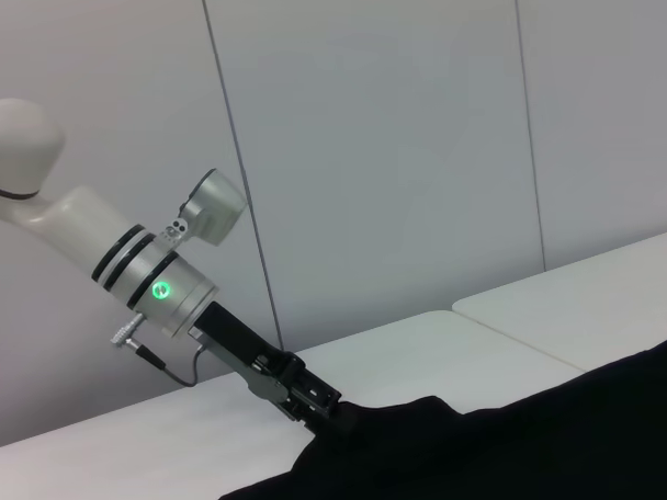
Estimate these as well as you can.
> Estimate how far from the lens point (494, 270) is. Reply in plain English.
It's about 92.9 cm away.
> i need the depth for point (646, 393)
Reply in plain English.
Close to 55.6 cm.
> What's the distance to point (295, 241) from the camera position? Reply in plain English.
It's about 84.2 cm away.
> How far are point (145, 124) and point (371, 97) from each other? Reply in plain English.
approx 27.5 cm
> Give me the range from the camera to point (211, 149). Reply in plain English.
It's about 78.9 cm away.
